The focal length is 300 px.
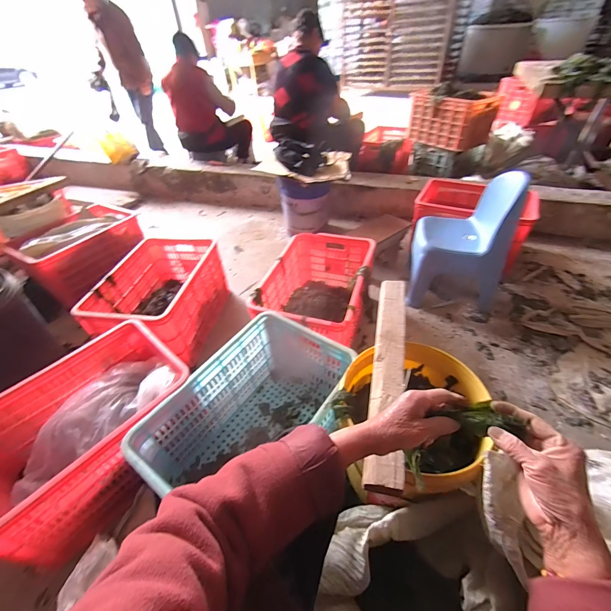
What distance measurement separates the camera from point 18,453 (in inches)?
34.75

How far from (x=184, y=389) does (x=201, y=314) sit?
546mm

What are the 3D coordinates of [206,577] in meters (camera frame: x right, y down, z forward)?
(-0.083, 0.229, 0.255)

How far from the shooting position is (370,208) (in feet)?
7.031

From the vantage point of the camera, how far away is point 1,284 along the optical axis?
3.541 ft

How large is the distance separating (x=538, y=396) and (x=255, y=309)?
1070 millimetres

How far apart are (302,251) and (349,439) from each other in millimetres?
1138

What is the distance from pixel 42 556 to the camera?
734mm

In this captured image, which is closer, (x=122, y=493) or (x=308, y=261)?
(x=122, y=493)

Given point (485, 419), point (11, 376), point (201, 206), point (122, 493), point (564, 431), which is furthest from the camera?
point (201, 206)

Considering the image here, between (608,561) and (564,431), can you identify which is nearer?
(608,561)

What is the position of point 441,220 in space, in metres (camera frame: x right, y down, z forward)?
(0.665, -0.419, 1.486)

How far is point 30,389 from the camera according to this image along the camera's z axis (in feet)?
2.846

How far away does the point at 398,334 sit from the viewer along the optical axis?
2.370 feet

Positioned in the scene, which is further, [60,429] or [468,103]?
[468,103]

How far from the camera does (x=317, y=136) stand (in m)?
2.347

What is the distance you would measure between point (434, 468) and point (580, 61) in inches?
95.47

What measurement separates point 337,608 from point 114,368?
91.3 centimetres

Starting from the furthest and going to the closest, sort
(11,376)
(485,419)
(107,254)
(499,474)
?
(107,254) → (11,376) → (499,474) → (485,419)

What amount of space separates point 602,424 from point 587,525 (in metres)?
1.018

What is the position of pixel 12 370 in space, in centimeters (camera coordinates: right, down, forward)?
(-120.1, 26.5, 123.9)

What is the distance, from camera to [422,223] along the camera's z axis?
1.444m

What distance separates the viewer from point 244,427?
1.031 meters
